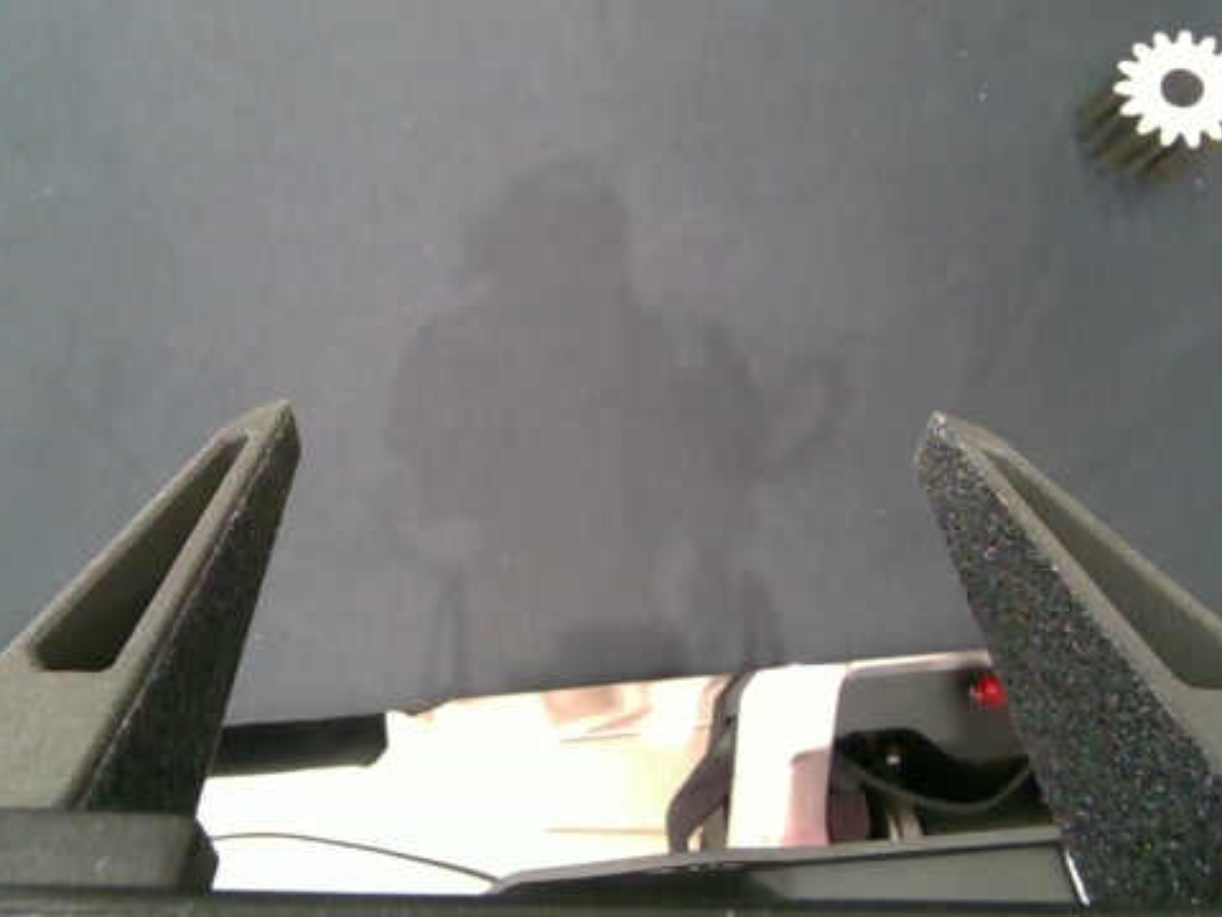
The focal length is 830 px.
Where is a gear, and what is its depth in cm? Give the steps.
Location: (1154, 118)
Edges: (1117, 66), (1210, 146)
Apparent span = √((1210 - 1117)² + (146 - 66)²) = 123 px
Real span ≈ 4.1 cm
Depth = focal length × real span / apparent span = 830 × 4.1 / 123 = 27.7 cm
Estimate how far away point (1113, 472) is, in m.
0.282
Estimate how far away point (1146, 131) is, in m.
0.273
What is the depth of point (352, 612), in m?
0.294
